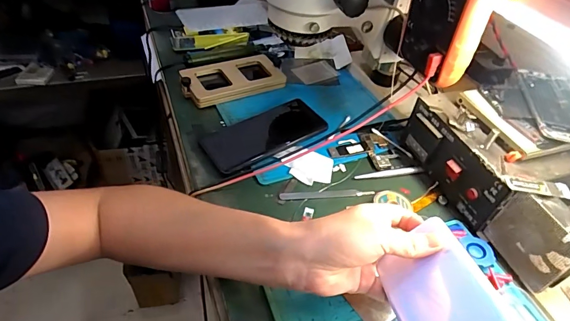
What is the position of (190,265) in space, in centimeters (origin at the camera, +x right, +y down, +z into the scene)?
(-8.7, 9.6, 34.5)

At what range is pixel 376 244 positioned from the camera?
0.293m

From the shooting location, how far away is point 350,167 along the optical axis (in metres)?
0.498

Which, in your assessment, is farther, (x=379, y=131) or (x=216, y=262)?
(x=379, y=131)

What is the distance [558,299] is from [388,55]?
36.5 centimetres

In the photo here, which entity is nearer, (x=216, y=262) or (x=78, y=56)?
(x=216, y=262)

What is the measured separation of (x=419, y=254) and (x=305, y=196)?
173 mm

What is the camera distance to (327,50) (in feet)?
2.260

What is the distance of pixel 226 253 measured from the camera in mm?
320

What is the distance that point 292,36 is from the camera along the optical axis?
1.601 ft

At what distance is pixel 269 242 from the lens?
0.994ft

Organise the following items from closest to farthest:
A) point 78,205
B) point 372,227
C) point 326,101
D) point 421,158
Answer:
1. point 372,227
2. point 78,205
3. point 421,158
4. point 326,101

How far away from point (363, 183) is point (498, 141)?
0.159 meters

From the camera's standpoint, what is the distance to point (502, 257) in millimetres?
411

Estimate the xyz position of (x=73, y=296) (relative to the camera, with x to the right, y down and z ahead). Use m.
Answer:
(-0.593, 0.380, 1.056)

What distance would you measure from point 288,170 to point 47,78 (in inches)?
30.98

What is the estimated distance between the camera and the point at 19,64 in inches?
37.70

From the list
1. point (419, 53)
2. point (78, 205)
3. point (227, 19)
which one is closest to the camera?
point (78, 205)

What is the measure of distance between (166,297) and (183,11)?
2.384 feet

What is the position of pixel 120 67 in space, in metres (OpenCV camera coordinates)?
(-0.444, -0.251, 1.016)

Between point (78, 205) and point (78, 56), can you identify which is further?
point (78, 56)

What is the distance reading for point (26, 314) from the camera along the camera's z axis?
3.333 ft

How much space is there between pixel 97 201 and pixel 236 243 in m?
0.158
